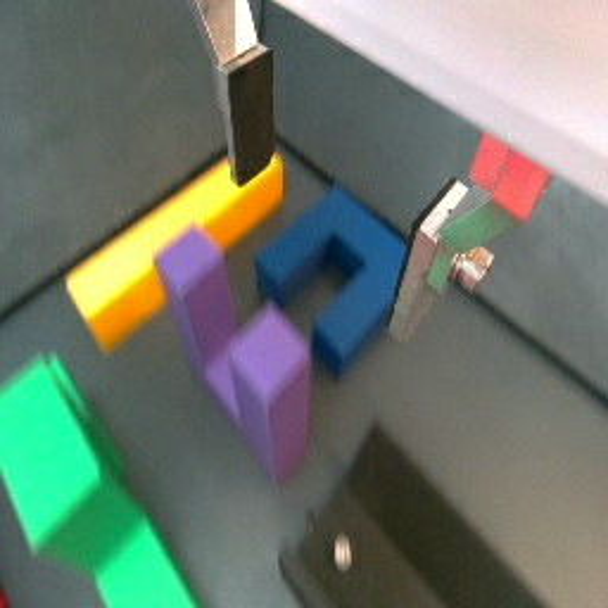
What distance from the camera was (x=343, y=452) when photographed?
26.4cm

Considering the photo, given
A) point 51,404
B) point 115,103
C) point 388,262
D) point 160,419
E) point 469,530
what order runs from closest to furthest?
point 51,404 < point 469,530 < point 160,419 < point 388,262 < point 115,103

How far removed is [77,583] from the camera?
0.225 meters

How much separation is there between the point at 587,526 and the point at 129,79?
0.459m

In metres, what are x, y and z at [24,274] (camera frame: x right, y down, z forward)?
(-0.234, -0.021, 0.316)

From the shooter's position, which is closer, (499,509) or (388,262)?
(499,509)

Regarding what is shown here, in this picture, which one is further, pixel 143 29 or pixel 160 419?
pixel 143 29

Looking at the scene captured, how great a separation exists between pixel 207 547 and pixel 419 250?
200 millimetres

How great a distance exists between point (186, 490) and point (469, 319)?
246 mm

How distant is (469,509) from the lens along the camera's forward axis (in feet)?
0.806

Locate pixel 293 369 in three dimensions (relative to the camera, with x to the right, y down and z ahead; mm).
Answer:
(-2, 23, 181)

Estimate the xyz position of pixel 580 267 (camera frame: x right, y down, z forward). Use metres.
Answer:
(0.219, -0.023, 0.283)

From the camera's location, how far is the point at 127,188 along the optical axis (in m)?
0.360

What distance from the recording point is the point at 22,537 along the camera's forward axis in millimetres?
237

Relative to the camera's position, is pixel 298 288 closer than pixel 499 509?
No

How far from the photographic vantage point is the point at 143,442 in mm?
266

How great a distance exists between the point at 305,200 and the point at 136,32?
204 millimetres

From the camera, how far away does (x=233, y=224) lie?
0.345 m

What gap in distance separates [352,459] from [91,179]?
297 millimetres

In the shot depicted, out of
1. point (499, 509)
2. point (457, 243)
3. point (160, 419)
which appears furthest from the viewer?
point (160, 419)

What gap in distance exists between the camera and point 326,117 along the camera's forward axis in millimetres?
376

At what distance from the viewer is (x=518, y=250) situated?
0.304 meters

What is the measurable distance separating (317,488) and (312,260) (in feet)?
0.458
